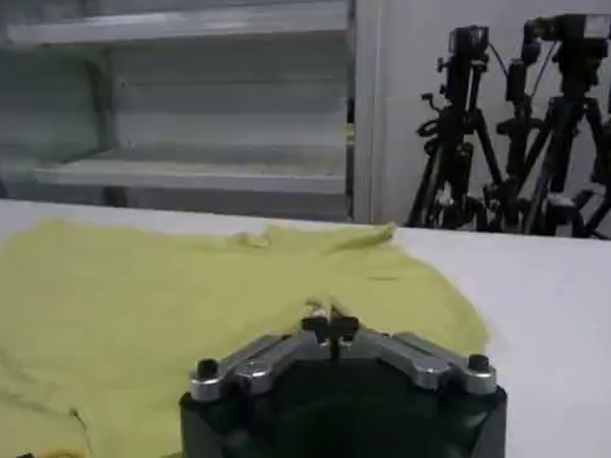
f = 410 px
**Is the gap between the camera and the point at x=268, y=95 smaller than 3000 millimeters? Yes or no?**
yes

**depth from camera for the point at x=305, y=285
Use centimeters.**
Roughly 38.2 centimeters.

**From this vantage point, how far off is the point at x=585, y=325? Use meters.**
The point at x=585, y=325 sits about 0.307 meters away.

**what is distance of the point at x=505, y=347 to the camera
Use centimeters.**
The depth is 28.9 centimeters.

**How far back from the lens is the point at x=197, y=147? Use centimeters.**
144.0 centimeters or so.

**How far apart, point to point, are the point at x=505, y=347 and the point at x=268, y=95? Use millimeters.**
The distance is about 1203 millimeters.

